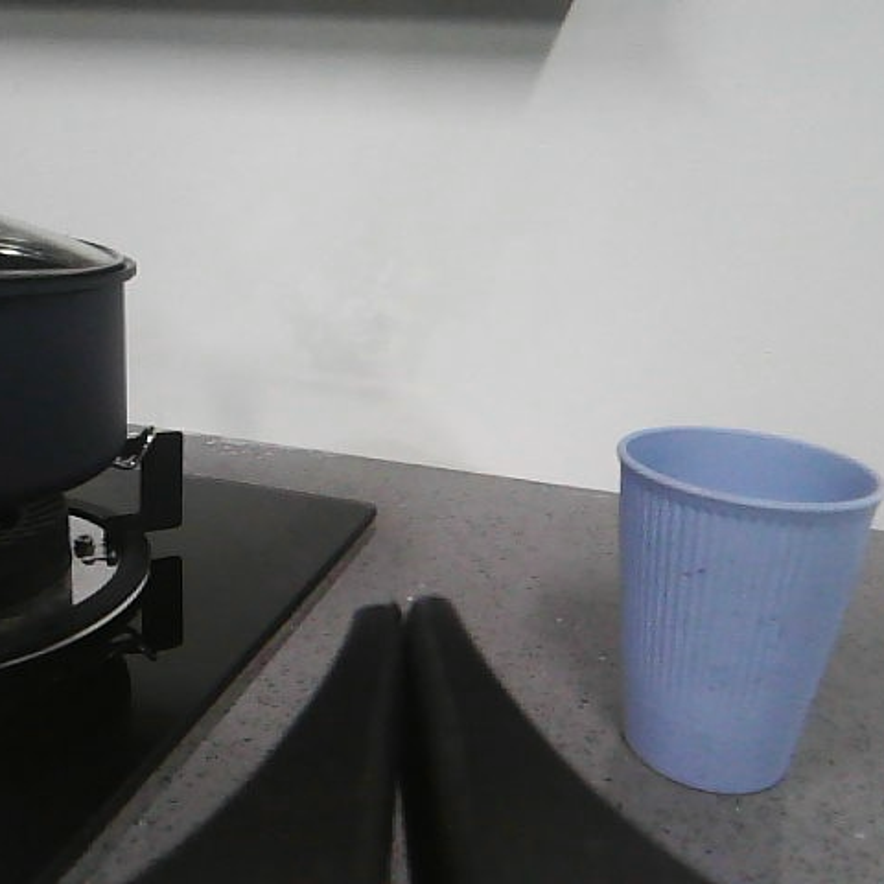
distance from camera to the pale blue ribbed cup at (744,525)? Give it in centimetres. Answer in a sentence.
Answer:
Relative to the camera, the pale blue ribbed cup at (744,525) sits at a depth of 25.9 cm.
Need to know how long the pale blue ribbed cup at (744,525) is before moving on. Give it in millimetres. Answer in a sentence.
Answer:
The object referred to as the pale blue ribbed cup at (744,525) is roughly 120 mm long.
